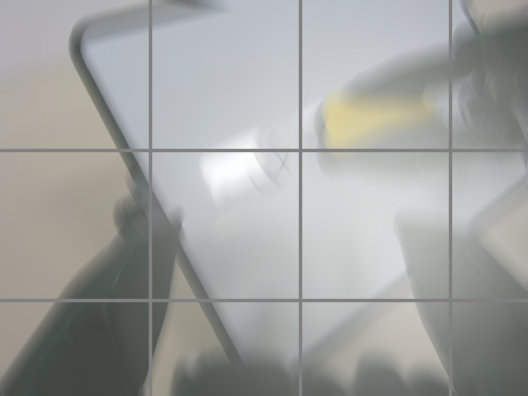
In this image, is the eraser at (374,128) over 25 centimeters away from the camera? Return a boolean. false
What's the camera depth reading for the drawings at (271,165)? 16.8 centimeters
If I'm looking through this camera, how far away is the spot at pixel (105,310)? 5.9 centimeters
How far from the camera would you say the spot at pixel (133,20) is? 15.6 centimeters
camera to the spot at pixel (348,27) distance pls 19.9 centimeters
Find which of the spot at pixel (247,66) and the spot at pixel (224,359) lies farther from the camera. the spot at pixel (247,66)
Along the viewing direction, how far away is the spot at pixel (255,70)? 17.4 centimeters
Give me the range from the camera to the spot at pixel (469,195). 19.7 centimeters
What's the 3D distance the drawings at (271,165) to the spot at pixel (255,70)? 5.3 centimeters
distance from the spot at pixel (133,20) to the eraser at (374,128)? 13.0 centimeters
